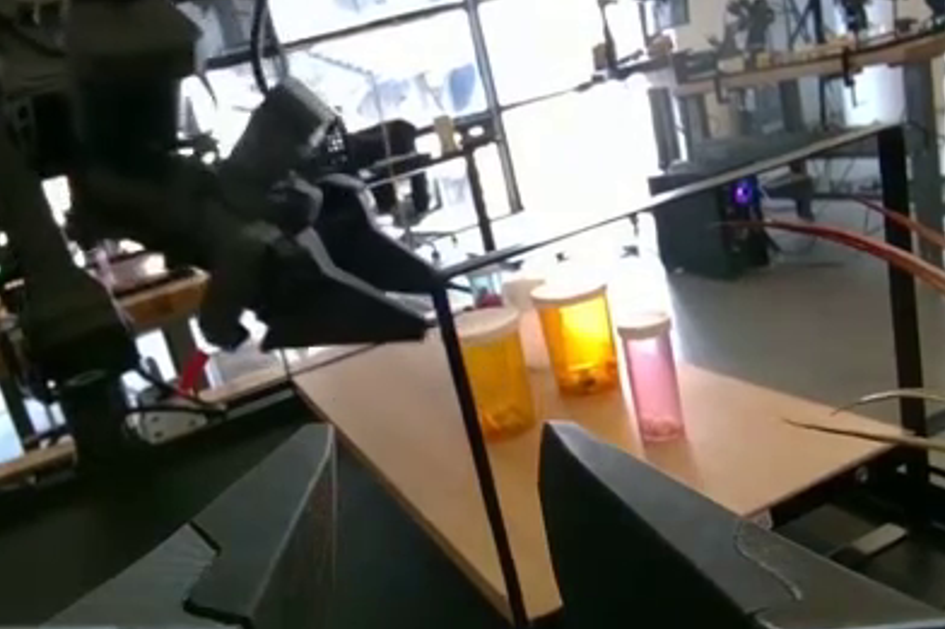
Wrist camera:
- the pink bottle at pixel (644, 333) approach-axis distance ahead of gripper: 31 centimeters
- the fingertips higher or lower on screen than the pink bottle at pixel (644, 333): Lower
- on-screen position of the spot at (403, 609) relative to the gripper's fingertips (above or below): Below
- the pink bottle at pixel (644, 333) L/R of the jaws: Right
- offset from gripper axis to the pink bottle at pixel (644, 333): Right: 13 centimeters; down: 9 centimeters
